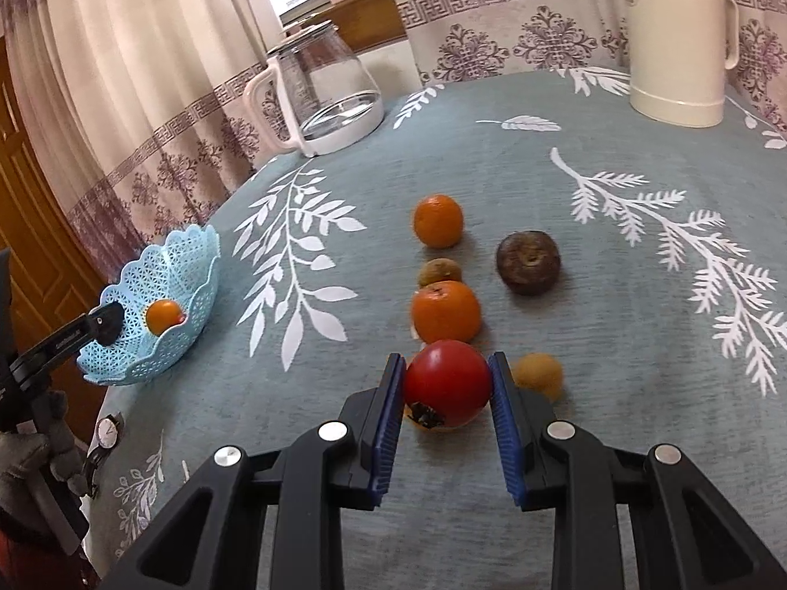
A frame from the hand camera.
Q: Depth-wise, the orange at 162,315 or the passion fruit at 529,261: which comes first?
A: The passion fruit is nearer the lens.
Q: Checking: how far is the small fruit at 440,271 from my camera right now?
A: I'd say 22.1 centimeters.
Q: Can you tell how far the thermos at 676,24 is from the camera?
A: Approximately 23.6 centimeters.
Q: Judging by the image, how wide do you think the passion fruit at 529,261 is?
A: About 3.9 centimeters across.
